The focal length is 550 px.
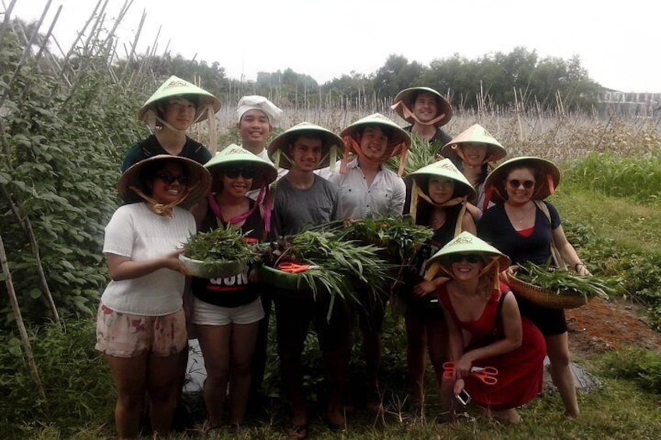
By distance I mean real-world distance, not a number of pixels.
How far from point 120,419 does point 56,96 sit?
2.65 metres

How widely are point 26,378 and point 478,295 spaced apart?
2812mm

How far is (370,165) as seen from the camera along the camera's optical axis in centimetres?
345

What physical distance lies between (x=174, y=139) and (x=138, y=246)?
688mm

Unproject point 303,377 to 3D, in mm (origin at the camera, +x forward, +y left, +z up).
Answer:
(3855, 188, -1100)

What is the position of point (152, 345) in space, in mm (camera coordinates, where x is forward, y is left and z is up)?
(2857, 922, -650)

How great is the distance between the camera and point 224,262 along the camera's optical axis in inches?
98.0

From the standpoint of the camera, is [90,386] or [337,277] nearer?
[337,277]

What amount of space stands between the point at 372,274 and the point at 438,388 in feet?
4.86

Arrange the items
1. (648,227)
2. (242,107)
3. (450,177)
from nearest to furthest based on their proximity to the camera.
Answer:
(450,177), (242,107), (648,227)

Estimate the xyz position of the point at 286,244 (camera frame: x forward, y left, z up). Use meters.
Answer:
(2.80, 0.22, -0.12)

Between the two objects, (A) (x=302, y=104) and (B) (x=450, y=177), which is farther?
(A) (x=302, y=104)

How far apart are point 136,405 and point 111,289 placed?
26.3 inches

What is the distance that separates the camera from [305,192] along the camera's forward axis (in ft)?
10.5

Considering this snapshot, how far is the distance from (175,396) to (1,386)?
1.17 m

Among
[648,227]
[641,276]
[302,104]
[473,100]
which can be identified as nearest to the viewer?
[641,276]

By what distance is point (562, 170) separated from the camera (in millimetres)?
9945

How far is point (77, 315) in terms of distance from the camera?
404cm

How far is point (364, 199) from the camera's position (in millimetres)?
3359

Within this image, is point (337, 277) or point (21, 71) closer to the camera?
point (337, 277)

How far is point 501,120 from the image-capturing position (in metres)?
13.0

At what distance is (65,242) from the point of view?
157 inches

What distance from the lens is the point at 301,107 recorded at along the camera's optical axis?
14523 mm
